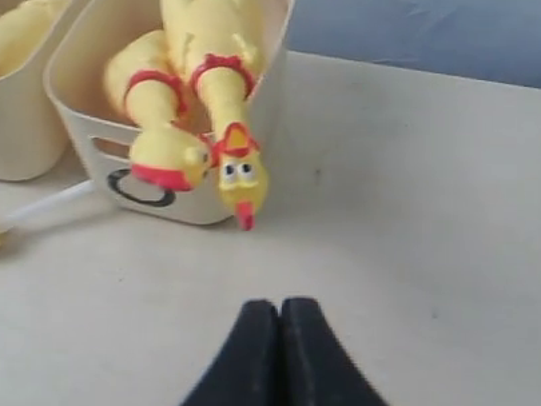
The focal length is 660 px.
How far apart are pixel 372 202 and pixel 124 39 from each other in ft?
0.968

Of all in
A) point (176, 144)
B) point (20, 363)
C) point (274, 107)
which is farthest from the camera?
point (274, 107)

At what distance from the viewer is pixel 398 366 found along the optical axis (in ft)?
1.817

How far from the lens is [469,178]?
0.673m

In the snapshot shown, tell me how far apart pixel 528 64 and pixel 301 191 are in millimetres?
405

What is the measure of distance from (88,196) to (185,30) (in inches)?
8.25

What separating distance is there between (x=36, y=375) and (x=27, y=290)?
3.23 inches

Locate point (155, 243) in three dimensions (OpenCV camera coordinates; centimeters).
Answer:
(-10.8, 3.8, 62.4)

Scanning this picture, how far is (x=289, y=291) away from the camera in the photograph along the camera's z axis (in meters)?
0.595

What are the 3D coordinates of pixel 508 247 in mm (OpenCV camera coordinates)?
(225, 42, 624)

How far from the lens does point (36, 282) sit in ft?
1.969

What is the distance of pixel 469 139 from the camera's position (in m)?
0.706

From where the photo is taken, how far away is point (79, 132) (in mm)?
548

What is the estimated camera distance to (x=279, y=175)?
0.674m

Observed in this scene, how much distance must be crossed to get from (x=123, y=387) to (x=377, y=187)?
0.306 m

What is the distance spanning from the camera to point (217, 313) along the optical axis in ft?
1.910

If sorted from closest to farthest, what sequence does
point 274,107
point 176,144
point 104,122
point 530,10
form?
point 176,144 < point 104,122 < point 274,107 < point 530,10

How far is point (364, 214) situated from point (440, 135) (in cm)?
14.0

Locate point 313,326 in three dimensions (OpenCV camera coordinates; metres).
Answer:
(0.007, 0.020, 0.105)

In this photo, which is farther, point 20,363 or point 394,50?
point 394,50

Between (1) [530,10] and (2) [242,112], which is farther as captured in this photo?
(1) [530,10]

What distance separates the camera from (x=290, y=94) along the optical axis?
745mm
